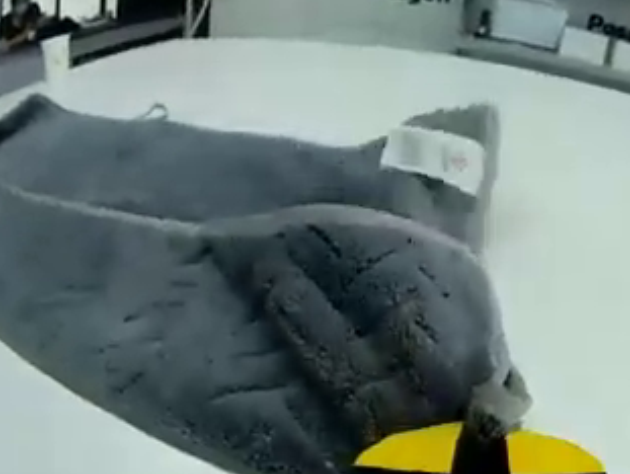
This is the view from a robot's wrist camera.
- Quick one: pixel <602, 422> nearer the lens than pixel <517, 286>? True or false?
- True.
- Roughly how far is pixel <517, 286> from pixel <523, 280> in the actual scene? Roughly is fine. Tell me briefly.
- ~7 millimeters
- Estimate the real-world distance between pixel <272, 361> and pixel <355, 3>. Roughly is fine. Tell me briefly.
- The distance is about 2691 millimeters.
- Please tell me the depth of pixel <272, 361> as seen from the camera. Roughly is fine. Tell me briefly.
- 140 millimeters from the camera.
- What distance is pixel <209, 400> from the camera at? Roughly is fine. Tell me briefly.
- I'd estimate 133 millimeters.
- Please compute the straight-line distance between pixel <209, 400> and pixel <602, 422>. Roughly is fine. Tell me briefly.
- The distance is about 136 millimeters.
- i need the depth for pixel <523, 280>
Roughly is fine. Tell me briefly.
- Its depth is about 190 millimeters.
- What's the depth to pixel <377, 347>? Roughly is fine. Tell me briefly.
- 130 millimeters or so.
